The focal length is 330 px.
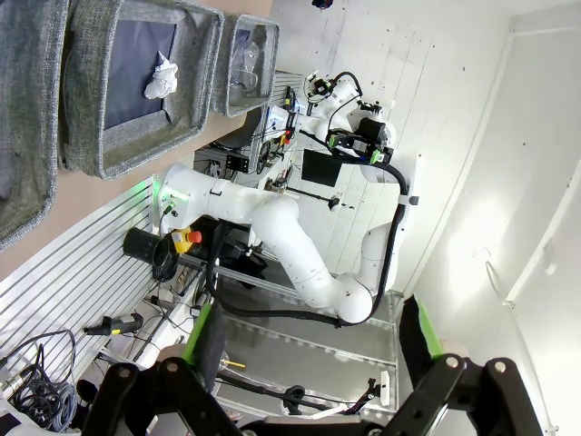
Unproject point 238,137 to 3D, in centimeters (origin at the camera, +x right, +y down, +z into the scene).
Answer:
(-27.1, -41.5, 154.6)

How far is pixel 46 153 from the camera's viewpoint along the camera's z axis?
0.228 meters

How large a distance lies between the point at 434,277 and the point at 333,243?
4.273 ft

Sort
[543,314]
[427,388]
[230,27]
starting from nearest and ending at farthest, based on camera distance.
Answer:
1. [427,388]
2. [230,27]
3. [543,314]

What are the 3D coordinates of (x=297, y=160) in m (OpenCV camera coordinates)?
(0.028, -0.585, 3.024)

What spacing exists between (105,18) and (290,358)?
302.8 cm

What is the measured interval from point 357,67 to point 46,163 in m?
3.344

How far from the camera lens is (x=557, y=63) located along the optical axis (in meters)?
1.680

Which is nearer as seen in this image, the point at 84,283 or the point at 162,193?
the point at 84,283

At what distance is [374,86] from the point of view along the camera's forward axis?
312.8 centimetres

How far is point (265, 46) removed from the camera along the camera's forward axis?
30.36 inches

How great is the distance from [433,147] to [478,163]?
1.722 ft

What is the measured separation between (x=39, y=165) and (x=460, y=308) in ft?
10.022

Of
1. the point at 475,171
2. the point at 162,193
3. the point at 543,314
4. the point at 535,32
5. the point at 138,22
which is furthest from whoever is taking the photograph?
the point at 475,171

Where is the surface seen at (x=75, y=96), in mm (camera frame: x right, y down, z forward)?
(-232, -135, 278)

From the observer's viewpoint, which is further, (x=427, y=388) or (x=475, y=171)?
(x=475, y=171)

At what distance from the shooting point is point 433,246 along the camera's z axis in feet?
12.486

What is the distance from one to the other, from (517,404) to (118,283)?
0.917 meters

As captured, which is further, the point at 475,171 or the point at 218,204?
the point at 475,171

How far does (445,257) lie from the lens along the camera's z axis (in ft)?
11.006

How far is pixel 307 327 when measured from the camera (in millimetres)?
3313

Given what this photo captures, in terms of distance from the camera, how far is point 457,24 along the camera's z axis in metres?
2.608

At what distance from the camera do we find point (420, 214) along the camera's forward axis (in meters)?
3.658
